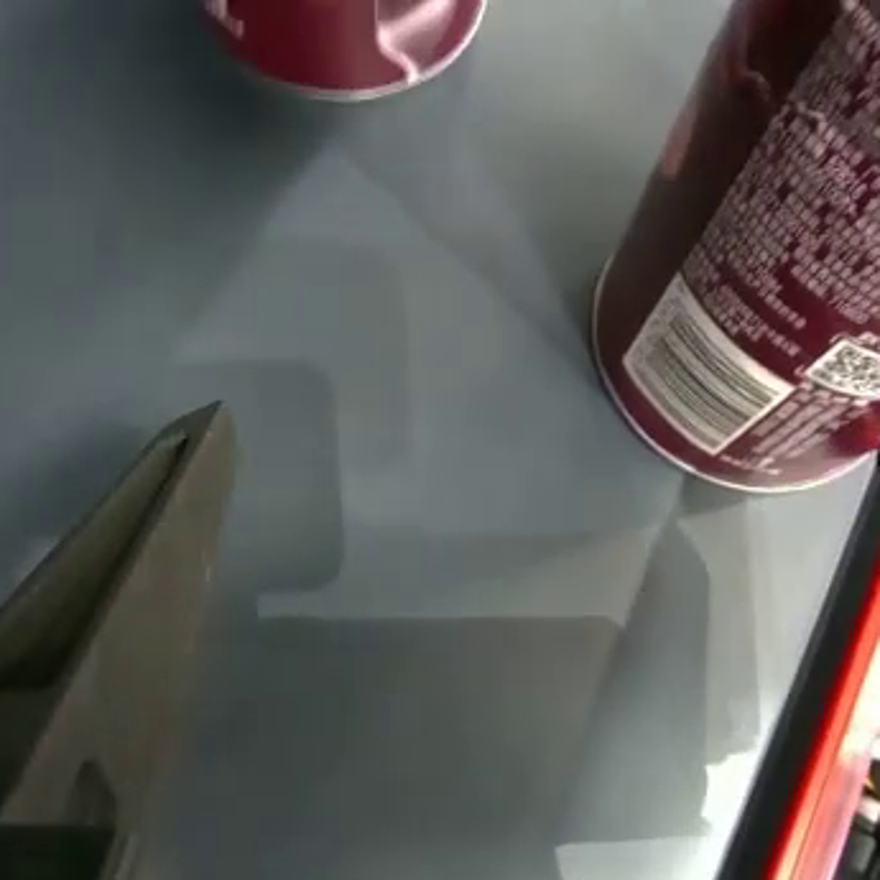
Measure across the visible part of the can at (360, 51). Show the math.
Real span ≈ 4.9 cm
Edges: (233, 51), (460, 51)
Span in pixels = 460 − 233 = 227 px
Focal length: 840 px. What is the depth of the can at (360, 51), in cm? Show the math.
Distance from the camera = focal length × real span ÷ span in pixels = 840 × 4.9 ÷ 227 = 18.1 cm
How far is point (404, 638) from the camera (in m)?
0.154
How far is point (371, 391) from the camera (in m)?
0.168
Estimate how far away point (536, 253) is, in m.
0.180
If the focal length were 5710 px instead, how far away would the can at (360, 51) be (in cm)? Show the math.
Distance from the camera = focal length × real span ÷ span in pixels = 5710 × 4.9 ÷ 227 = 123.3 cm
